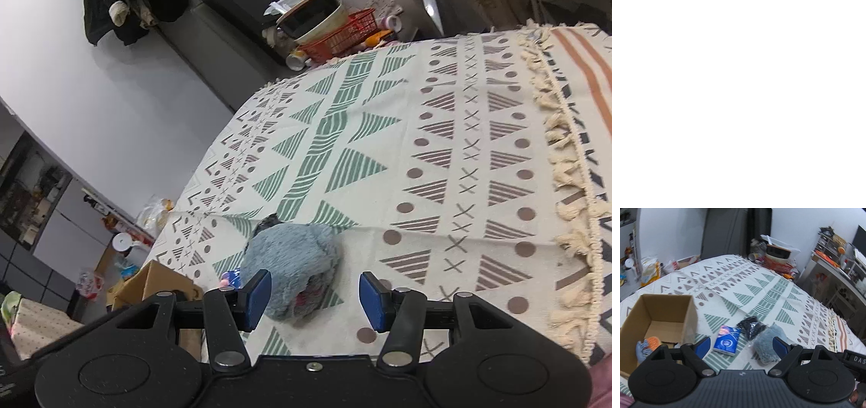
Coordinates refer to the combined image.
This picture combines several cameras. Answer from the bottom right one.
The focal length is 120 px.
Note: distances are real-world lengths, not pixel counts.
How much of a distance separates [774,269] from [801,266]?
461 mm

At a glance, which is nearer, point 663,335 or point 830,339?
point 663,335

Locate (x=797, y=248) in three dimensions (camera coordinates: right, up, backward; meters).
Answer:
(0.492, 0.541, -0.861)

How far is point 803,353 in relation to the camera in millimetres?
83

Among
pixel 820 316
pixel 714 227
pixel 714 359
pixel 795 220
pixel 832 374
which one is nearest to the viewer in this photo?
pixel 832 374

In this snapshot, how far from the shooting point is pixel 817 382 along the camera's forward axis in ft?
0.139

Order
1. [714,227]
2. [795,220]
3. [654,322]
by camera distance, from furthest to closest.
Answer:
[714,227]
[795,220]
[654,322]

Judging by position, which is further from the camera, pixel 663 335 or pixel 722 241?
pixel 722 241

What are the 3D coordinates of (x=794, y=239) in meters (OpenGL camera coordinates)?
(0.461, 0.615, -0.835)

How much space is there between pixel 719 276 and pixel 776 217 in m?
0.880

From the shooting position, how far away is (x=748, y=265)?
630mm

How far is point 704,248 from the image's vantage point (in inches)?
57.77

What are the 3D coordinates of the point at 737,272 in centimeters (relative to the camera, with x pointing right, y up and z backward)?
(-2.7, 17.1, -54.8)

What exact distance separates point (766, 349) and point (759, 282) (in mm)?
367

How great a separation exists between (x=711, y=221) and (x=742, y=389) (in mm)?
1672

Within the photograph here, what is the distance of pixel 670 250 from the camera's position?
3.489 ft

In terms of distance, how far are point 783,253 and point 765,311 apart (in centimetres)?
43.4

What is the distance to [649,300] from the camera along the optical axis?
0.725 feet

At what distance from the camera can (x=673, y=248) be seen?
3.540 ft

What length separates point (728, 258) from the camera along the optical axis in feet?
2.080

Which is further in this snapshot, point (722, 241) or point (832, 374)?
point (722, 241)

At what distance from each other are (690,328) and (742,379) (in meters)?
0.191

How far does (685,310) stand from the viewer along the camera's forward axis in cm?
26.0
